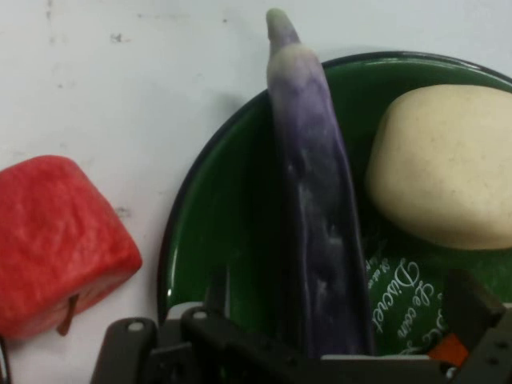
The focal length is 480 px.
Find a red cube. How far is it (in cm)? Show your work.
Position in the image: (56, 241)
Opposite edges: (71, 160), (71, 322)
Size in pixels = 322 - 160 = 162 px
Real size ≈ 6.9 cm
Depth = focal length * real size / size in pixels = 480 * 6.9 / 162 = 20.4 cm
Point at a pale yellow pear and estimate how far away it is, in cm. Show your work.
Position in the image: (448, 168)
Opposite edges: (438, 85), (438, 246)
Size in pixels = 246 - 85 = 161 px
Real size ≈ 7.1 cm
Depth = focal length * real size / size in pixels = 480 * 7.1 / 161 = 21.2 cm
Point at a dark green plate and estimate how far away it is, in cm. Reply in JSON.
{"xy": [204, 241], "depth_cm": 22.1}
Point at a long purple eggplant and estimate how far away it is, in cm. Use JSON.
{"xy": [316, 201], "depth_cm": 19.6}
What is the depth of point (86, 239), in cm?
18.9
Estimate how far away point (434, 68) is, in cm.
23.7
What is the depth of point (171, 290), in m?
0.207
